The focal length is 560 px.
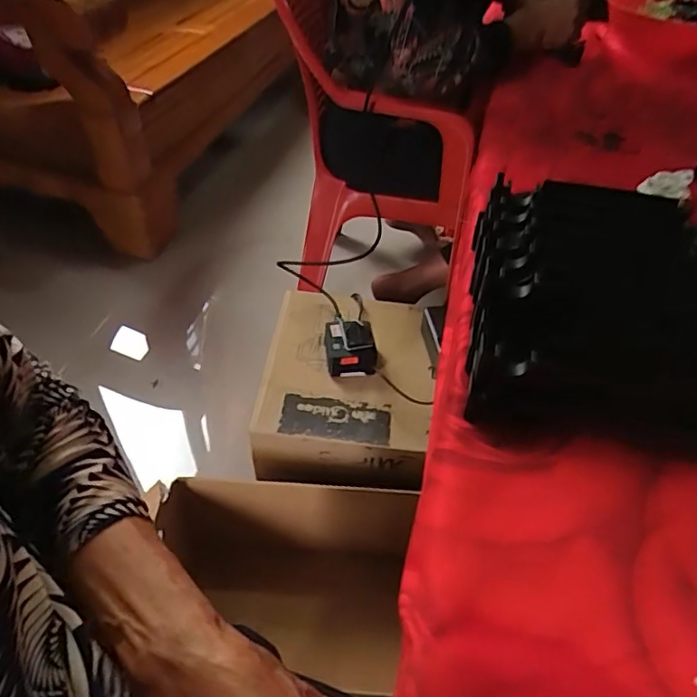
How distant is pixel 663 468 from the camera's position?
0.40 metres

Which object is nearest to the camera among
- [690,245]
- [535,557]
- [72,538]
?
[72,538]

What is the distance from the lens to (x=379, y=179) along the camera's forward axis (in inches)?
38.39

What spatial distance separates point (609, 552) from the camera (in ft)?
1.16

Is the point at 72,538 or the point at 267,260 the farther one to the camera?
the point at 267,260

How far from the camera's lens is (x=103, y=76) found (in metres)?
1.01

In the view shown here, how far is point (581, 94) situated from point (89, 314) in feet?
4.20

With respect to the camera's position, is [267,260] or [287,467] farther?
[267,260]

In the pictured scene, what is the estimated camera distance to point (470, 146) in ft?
2.81

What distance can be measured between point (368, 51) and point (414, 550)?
0.73m

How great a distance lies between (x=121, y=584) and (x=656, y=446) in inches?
14.24

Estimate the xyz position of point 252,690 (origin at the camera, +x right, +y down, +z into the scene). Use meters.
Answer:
(-0.042, 0.150, 0.249)

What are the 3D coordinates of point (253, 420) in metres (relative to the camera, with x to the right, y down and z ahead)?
(-0.134, 0.102, 0.799)

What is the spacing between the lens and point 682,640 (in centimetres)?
31.8

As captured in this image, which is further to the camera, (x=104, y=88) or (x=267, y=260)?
(x=267, y=260)

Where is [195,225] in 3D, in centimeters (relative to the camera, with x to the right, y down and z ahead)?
(-49.2, -39.3, 181.1)

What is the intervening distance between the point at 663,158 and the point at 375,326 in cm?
49.8

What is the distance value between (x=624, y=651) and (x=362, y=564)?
0.56 metres

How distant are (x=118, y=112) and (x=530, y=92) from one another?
0.76 metres

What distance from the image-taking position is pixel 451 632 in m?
0.32

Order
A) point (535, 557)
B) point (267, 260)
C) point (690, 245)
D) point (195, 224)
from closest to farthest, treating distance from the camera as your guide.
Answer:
point (535, 557) → point (690, 245) → point (267, 260) → point (195, 224)

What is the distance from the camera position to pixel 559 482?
38.9cm

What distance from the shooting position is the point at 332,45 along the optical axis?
0.88 metres
